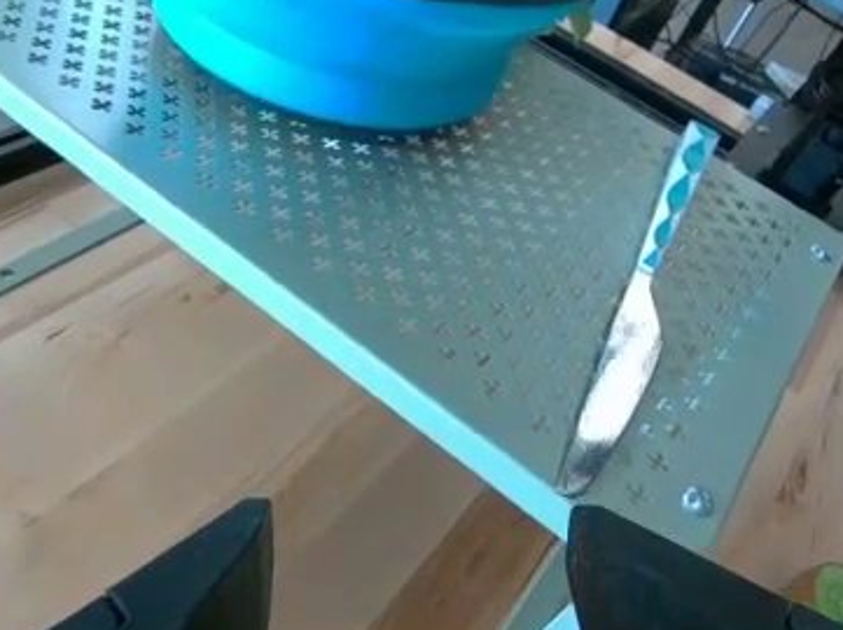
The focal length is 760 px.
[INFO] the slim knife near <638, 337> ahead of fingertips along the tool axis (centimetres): 13.9
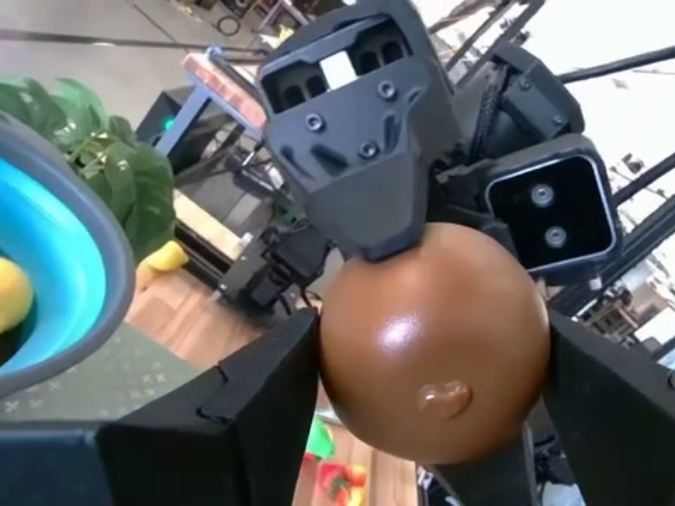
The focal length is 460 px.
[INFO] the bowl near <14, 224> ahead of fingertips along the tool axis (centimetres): 17.0
